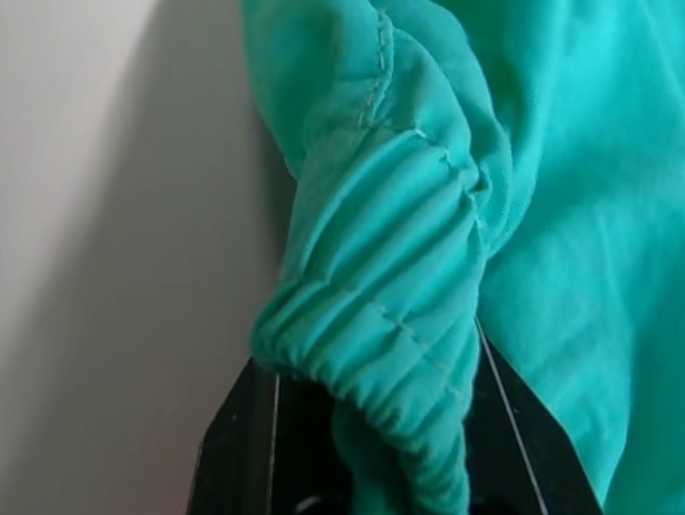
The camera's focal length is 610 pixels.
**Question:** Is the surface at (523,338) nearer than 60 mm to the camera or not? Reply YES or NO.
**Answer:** NO.

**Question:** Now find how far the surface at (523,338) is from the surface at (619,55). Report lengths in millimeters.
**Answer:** It comes to 65 mm.

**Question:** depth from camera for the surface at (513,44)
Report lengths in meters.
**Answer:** It's about 0.101 m away.

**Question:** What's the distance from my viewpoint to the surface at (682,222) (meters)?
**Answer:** Depth: 0.110 m.

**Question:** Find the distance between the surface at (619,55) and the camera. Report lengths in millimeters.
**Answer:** That's 118 mm.

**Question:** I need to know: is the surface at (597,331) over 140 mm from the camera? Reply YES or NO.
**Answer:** NO.

